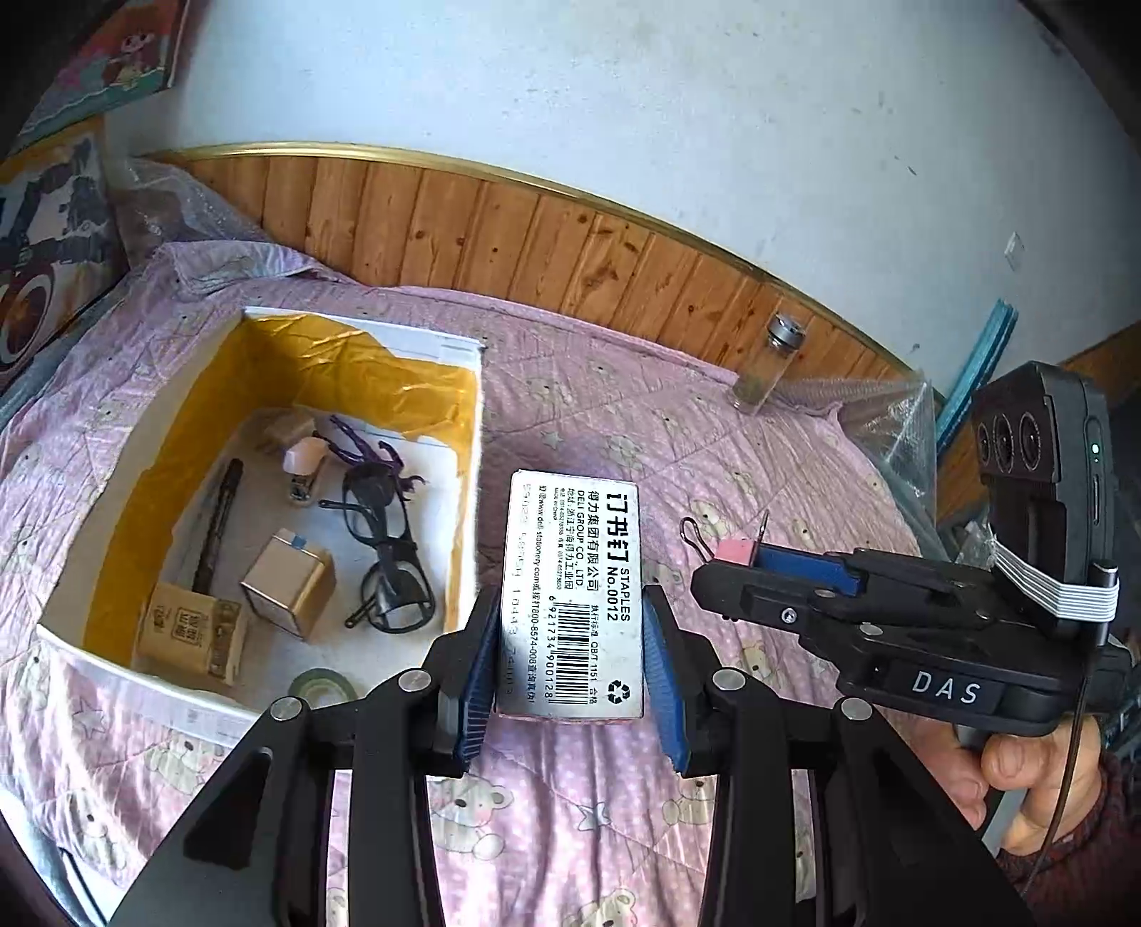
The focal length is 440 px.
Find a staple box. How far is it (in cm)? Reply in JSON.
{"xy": [575, 592], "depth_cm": 11.0}
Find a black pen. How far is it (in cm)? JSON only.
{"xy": [217, 522], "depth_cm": 25.6}
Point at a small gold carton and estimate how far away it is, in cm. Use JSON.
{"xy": [289, 583], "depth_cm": 22.2}
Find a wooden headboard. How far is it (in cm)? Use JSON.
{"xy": [572, 242], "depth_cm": 61.3}
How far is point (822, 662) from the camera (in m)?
0.38
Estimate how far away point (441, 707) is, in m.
0.07
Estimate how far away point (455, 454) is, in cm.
40.5
